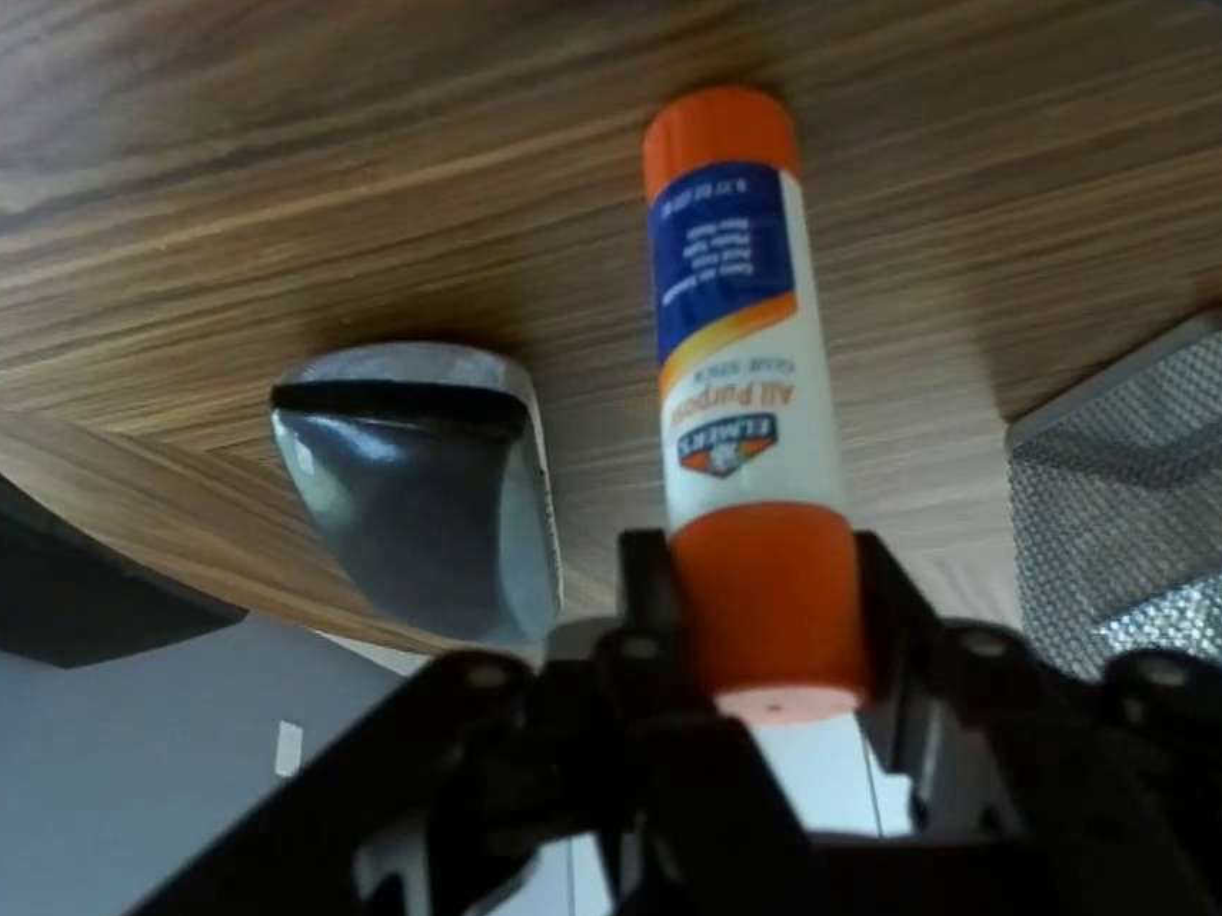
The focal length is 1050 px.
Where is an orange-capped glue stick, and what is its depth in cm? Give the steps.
Location: (762, 540)
Edge pixels: (662, 418), (830, 394)
Apparent size = sqrt((830 - 662)^2 + (418 - 394)^2) = 170 px
True size: about 2.6 cm
Depth = focal length * true size / apparent size = 1050 * 2.6 / 170 = 16.1 cm
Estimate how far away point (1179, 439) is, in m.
0.271
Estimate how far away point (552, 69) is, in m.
0.177
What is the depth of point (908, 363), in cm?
26.9
